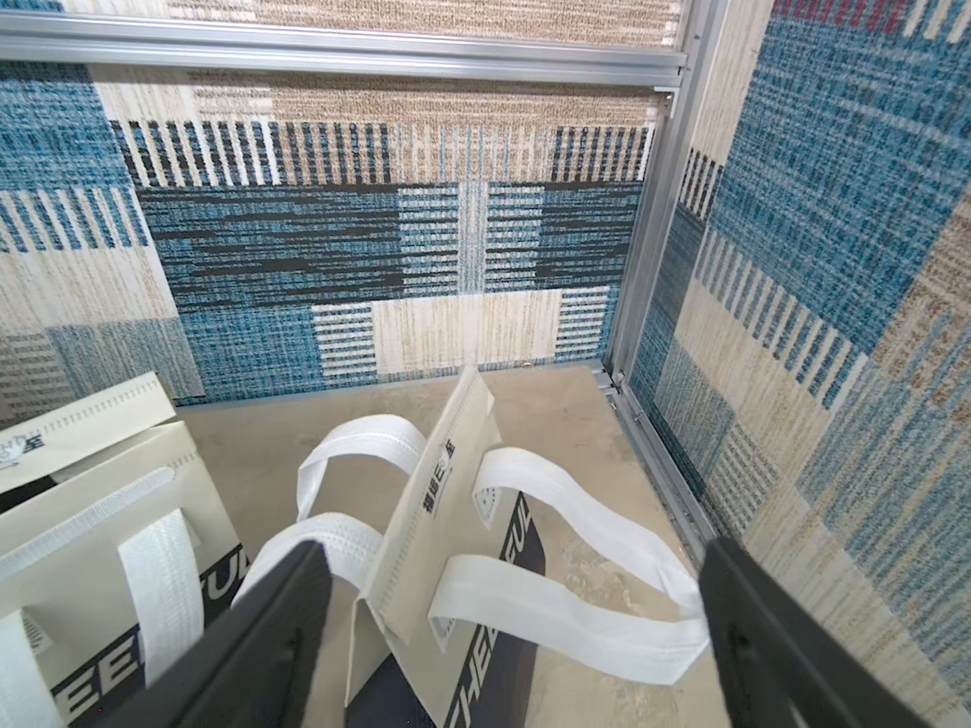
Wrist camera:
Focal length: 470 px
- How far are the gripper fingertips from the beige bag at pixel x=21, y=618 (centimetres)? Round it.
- roughly 25 cm
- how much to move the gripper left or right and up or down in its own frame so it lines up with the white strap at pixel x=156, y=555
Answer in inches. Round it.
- 7 in to the left, 4 in down
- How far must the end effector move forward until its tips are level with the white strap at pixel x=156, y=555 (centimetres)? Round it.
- roughly 9 cm
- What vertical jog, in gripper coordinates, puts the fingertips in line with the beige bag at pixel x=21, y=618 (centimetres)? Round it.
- 11 cm down
